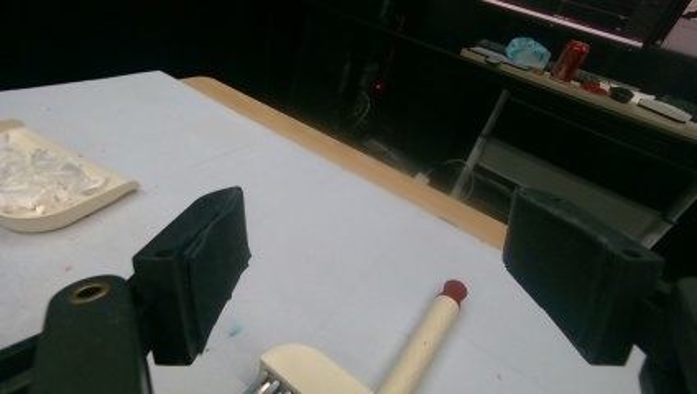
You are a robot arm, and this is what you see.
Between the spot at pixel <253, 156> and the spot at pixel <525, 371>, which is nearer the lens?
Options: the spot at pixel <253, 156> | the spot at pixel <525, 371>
the spot at pixel <525, 371>
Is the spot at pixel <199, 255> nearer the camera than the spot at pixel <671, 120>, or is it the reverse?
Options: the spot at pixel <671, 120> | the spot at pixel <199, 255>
the spot at pixel <199, 255>
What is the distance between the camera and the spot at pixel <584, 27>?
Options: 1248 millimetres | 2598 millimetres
1248 millimetres
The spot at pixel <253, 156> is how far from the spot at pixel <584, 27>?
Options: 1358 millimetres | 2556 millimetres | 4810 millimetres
1358 millimetres
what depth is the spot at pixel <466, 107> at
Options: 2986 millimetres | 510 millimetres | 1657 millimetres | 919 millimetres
1657 millimetres
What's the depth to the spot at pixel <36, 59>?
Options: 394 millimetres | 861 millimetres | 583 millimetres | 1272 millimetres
861 millimetres
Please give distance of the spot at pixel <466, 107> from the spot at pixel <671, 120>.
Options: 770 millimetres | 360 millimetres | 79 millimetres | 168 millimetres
770 millimetres
